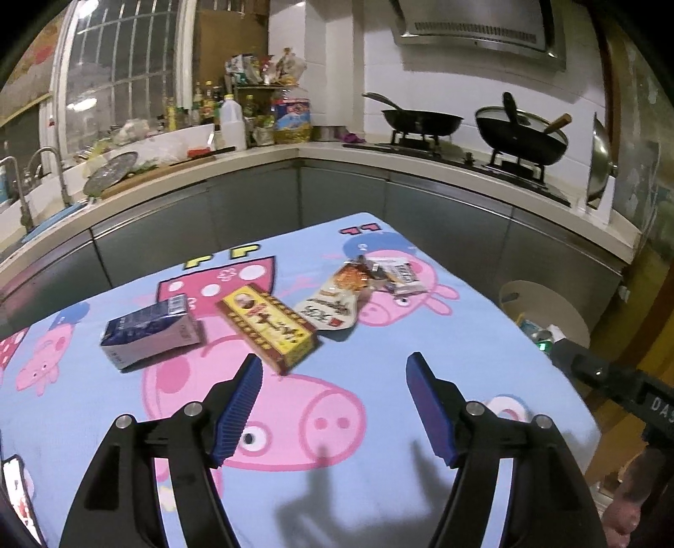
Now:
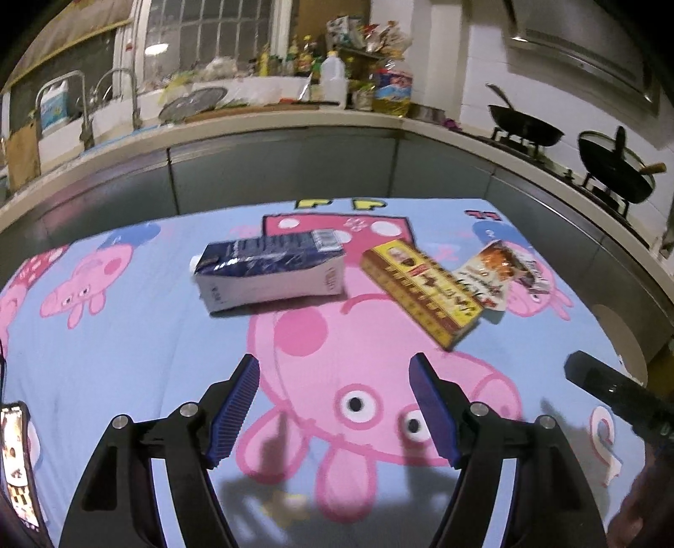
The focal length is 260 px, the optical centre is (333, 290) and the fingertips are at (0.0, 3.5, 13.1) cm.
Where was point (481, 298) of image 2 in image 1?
[326, 319]
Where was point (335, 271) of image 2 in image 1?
[185, 327]
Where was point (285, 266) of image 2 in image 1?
[150, 331]
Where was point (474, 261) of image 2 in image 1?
[328, 284]
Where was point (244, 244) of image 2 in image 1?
[127, 318]
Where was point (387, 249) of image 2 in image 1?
[235, 296]
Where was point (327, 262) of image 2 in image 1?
[176, 322]
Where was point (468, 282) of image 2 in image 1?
[315, 307]
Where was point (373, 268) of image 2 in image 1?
[224, 315]
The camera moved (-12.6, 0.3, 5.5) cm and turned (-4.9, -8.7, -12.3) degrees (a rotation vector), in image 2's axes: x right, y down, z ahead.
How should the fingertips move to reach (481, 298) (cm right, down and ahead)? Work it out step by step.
In image 1: (326, 319)
Lens distortion: too large to triangulate
Depth by eye ~ 24.7 cm
Right of the camera ~ 15.9 cm
Down from the camera ~ 0.9 cm
From the fingertips = (right, down, depth) - fingertips = (15.9, 0.9, 24.7) - (0.0, 3.5, 13.1) = (15.9, -2.6, 11.6) cm
Would closing now pinch that exact spot? no
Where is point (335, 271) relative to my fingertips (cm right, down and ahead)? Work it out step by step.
In image 1: (185, 327)
Lens distortion: too large to triangulate
Depth by eye ~ 21.6 cm
Right of the camera = (x - centre x) * depth / focal length = (335 - 333) * 21.6 / 260 = 0.2 cm
Down from the camera = (y - centre y) * depth / focal length = (271 - 290) * 21.6 / 260 = -1.6 cm
From the fingertips = (right, down, depth) - fingertips = (0.2, -1.6, 21.6) - (0.0, 3.5, 13.1) = (0.2, -5.1, 8.5) cm
Would closing now pinch that exact spot? no
